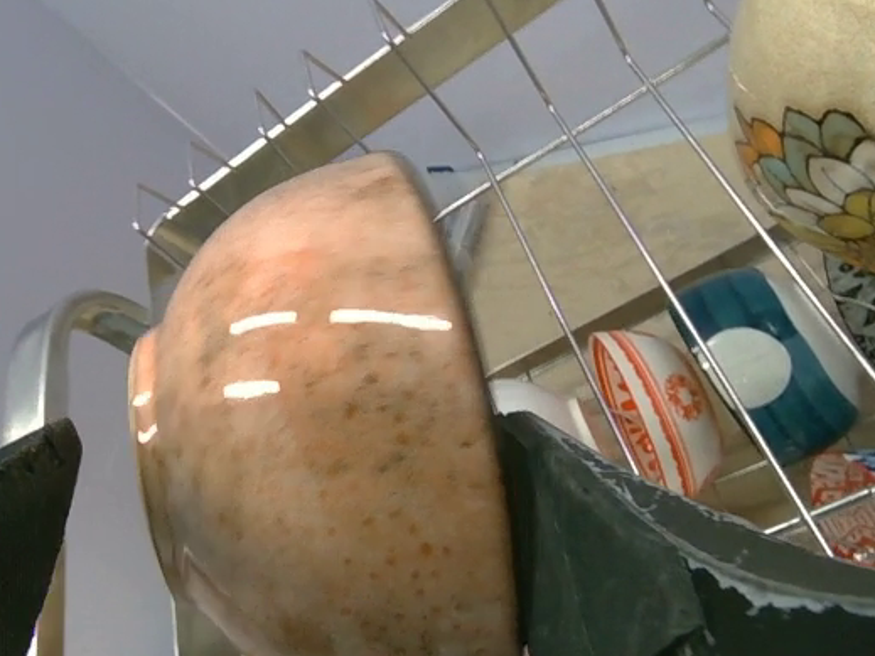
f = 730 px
How far are the pincers' tips from the bowl seen at [322, 481], in centimeters?

3.3 centimeters.

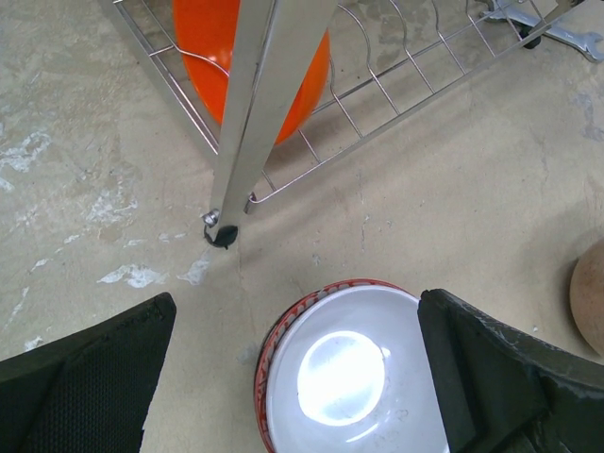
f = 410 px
How far are the pincers' tips from the orange bowl seen at [214, 24], in centimeters?

18.7 centimeters.

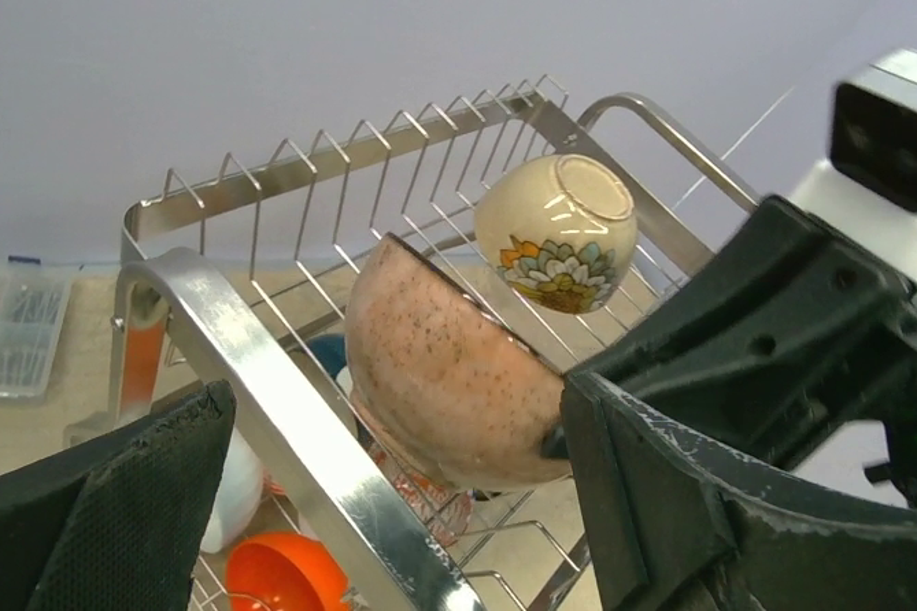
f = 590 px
How far are the pincers' tips from the orange bowl seen at [283, 573], in centimeters?

36.8 centimeters.

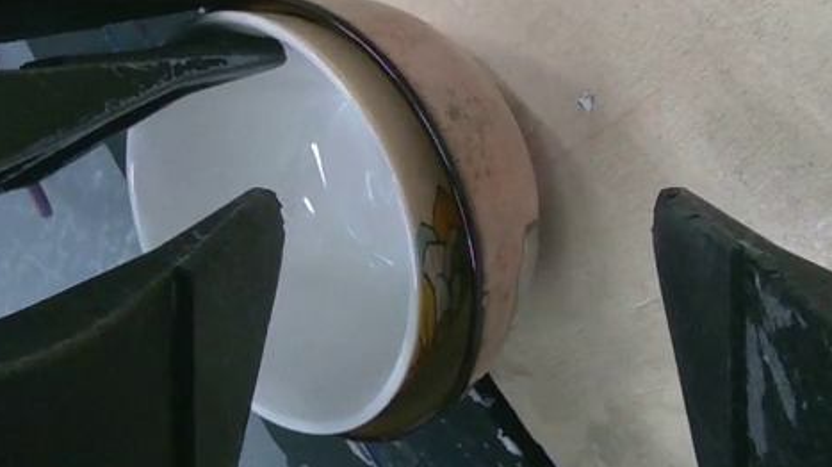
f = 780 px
How far are the pincers' tips from the white bowl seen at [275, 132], in centimeters?

10.2 centimeters.

